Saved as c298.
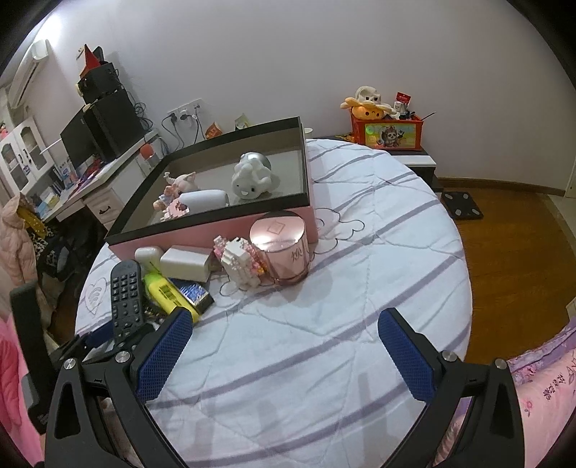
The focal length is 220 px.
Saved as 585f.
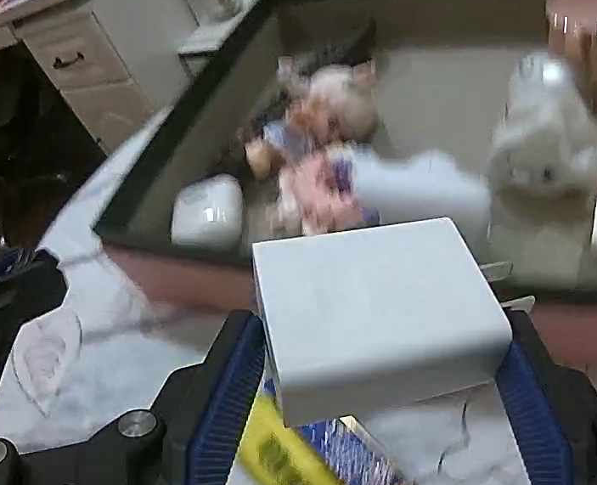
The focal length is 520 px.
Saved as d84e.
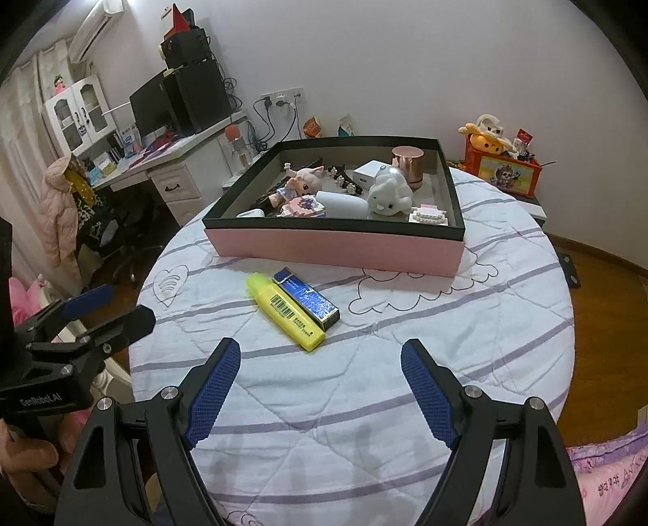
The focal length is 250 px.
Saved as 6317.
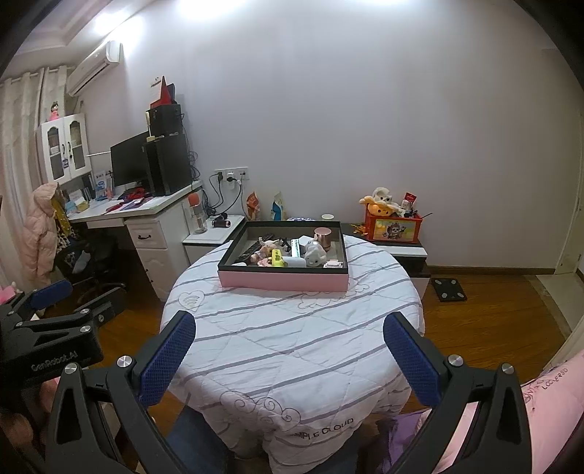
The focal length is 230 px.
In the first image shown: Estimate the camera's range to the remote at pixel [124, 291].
197 millimetres from the camera.
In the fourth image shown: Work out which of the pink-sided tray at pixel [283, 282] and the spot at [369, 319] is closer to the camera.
Going with the spot at [369, 319].
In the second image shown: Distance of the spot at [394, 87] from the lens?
Approximately 320 millimetres.
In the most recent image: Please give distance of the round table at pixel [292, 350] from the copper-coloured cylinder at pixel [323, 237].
Straight line: 316 millimetres.
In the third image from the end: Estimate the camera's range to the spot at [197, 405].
Depth: 84 millimetres.
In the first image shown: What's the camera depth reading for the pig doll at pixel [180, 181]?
294 millimetres from the camera.
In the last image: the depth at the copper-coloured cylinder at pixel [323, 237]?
Maybe 577 millimetres.
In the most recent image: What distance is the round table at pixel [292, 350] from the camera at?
Depth: 345 millimetres.
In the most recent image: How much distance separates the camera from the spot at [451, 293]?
1303 millimetres or so.
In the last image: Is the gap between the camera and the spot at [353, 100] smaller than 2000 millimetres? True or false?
True
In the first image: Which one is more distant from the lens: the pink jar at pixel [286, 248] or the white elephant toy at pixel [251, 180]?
That would be the white elephant toy.
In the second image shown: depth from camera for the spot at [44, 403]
It's about 269 millimetres away.
